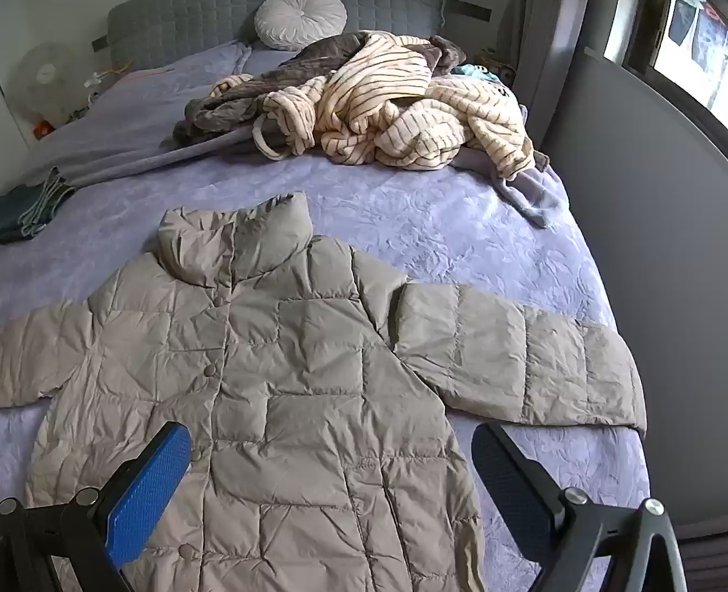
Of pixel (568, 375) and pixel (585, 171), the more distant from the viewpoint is pixel (585, 171).
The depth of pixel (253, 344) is 0.354 m.
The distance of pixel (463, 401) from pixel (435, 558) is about 0.174 m.
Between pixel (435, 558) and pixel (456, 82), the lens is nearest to pixel (435, 558).
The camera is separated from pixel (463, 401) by 0.349 m.
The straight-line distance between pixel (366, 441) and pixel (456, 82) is 0.691 m.
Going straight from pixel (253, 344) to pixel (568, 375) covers 0.417 m.
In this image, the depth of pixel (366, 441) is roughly 0.314 m.
